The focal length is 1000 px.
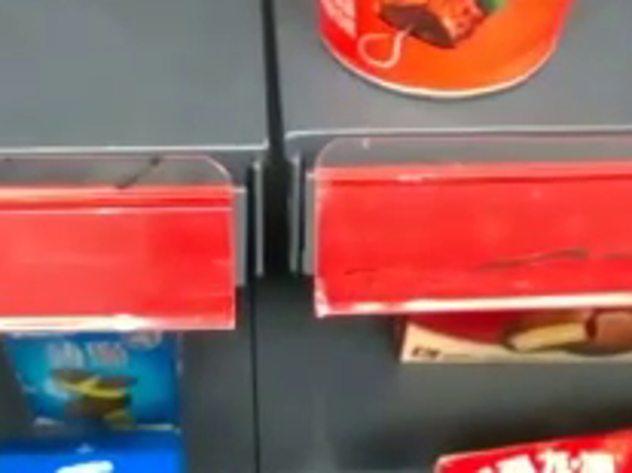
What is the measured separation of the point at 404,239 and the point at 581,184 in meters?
0.045

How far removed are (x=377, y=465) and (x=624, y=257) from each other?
1.087 ft

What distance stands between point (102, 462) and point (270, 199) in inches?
10.20

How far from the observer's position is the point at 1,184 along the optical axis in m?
0.244

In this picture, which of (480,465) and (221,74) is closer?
(221,74)

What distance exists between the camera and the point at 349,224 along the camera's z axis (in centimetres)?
24.5

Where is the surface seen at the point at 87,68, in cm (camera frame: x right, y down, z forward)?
(-6.0, -4.4, 25.9)

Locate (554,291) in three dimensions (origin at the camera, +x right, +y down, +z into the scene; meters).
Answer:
(0.062, 0.014, 0.262)

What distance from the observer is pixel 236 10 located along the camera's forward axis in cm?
27.1

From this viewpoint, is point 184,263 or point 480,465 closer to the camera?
point 184,263

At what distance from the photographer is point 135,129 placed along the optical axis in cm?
24.7

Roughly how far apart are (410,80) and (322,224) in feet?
0.137

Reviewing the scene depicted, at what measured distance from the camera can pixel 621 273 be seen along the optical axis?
260 millimetres

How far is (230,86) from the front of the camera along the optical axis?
25.5 cm

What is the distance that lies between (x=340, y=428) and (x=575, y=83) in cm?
35.7

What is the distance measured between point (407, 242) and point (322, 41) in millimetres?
59

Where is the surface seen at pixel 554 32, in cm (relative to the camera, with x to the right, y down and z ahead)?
(5.9, -5.1, 25.1)

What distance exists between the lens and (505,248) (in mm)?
253

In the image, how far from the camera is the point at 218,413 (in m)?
0.579

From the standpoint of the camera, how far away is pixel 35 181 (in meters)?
0.244
